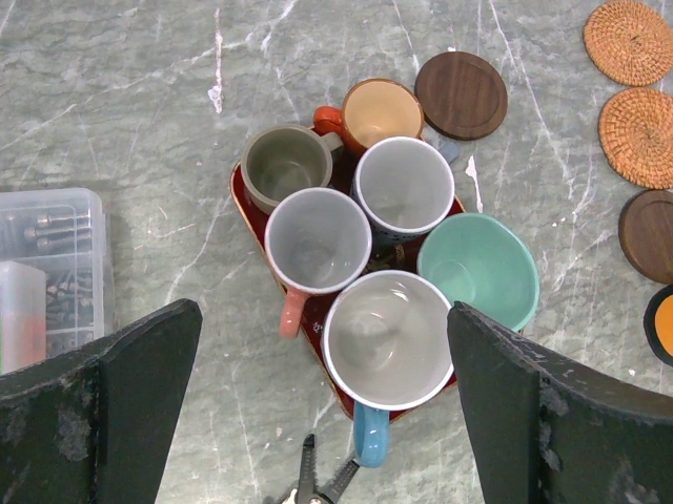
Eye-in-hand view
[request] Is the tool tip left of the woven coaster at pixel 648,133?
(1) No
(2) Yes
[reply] 2
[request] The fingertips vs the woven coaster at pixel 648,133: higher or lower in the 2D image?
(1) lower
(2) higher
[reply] 1
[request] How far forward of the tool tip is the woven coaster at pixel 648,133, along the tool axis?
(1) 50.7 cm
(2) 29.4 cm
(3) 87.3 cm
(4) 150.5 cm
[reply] 2
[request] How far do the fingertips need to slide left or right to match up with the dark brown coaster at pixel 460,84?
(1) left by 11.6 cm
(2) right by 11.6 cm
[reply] 2
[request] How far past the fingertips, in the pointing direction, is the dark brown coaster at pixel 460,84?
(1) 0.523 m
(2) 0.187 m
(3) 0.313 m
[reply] 3
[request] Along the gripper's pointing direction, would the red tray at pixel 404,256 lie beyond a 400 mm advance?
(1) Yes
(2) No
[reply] 2
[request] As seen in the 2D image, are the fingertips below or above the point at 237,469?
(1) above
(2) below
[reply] 1
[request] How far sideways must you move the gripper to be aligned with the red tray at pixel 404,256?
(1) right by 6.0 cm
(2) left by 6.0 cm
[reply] 1
